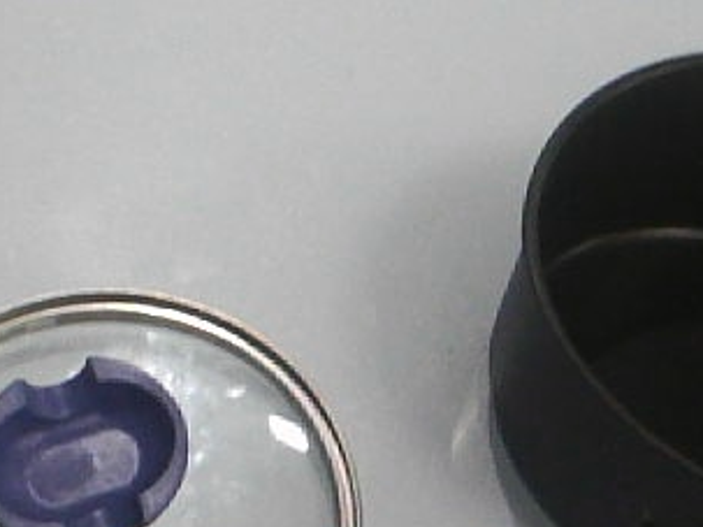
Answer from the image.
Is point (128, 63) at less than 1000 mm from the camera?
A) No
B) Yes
B
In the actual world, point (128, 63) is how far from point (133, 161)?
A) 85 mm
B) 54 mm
B
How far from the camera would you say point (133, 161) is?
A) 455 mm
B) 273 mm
A
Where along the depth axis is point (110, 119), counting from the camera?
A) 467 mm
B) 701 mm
A
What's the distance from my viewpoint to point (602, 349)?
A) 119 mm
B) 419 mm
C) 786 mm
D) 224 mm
B
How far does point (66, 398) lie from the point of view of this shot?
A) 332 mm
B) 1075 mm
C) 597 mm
A
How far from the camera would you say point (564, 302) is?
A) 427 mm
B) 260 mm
A
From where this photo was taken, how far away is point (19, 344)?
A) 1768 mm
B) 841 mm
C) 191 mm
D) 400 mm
D
